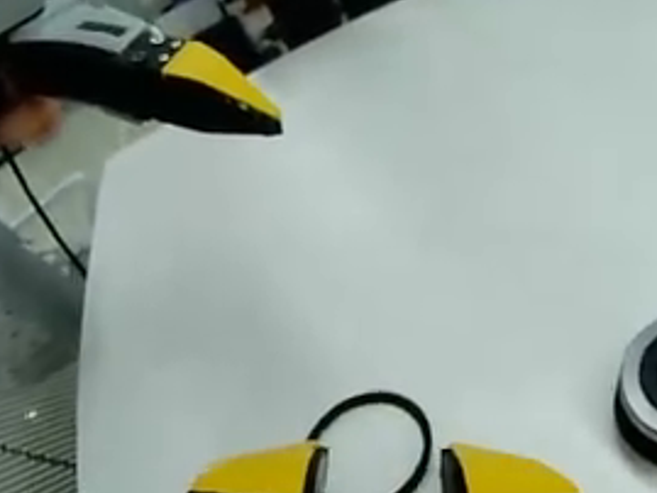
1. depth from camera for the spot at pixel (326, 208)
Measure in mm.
The camera is separated from the spot at pixel (326, 208) by 273 mm.
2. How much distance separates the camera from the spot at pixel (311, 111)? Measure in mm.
The estimated depth of the spot at pixel (311, 111) from the camera is 395 mm.
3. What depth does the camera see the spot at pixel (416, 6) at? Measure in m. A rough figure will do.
The z-distance from the camera to the spot at pixel (416, 6) is 0.54 m.
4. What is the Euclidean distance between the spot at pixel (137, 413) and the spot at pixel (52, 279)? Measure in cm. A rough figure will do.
A straight line from the spot at pixel (137, 413) to the spot at pixel (52, 279) would be 18 cm long.
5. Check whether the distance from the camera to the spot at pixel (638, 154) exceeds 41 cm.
no
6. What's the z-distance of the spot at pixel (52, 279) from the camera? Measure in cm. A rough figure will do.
The spot at pixel (52, 279) lies at roughly 34 cm from the camera.
